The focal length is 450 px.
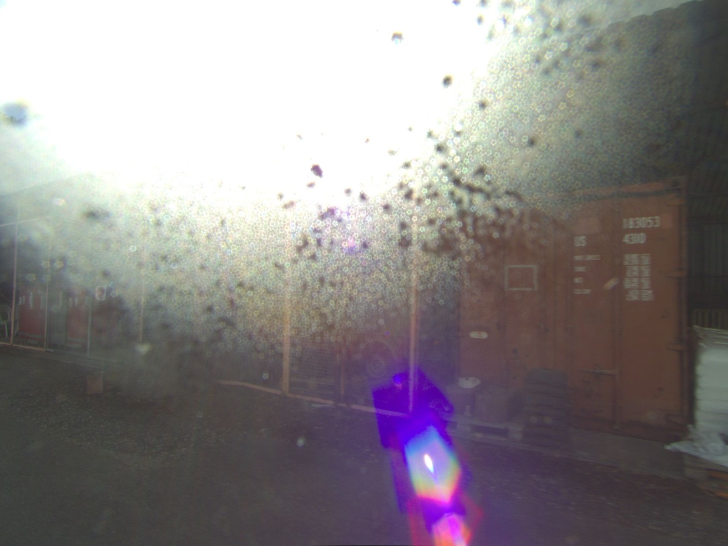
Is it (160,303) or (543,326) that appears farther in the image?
(160,303)

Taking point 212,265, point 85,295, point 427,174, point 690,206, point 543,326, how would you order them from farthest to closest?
point 85,295
point 212,265
point 427,174
point 543,326
point 690,206

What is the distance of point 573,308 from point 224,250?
536 cm

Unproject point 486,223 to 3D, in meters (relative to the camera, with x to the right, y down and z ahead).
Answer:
(1.53, -0.60, 5.57)

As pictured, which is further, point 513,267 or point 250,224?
point 250,224

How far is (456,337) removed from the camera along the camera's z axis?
6697 mm

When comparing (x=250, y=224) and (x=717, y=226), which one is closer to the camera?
(x=717, y=226)

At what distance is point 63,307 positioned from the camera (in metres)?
11.5

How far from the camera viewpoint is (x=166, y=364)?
6237 mm

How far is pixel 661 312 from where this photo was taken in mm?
4517

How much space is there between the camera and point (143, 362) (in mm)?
6209

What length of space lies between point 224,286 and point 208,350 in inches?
43.5

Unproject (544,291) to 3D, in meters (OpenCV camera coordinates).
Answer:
(2.08, 0.21, 5.13)

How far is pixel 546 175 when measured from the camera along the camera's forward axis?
37.7 ft

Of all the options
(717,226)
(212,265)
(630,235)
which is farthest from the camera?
(717,226)

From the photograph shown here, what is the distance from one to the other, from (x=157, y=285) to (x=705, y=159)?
47.3 feet

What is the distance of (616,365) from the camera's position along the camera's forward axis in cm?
469

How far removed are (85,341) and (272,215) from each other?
976cm

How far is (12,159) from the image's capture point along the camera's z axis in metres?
11.8

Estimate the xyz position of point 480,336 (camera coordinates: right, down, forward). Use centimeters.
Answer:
(145, 77, 555)

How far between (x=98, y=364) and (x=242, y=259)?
19292 millimetres

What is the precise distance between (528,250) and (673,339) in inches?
66.3

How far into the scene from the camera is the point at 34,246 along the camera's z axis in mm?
28185
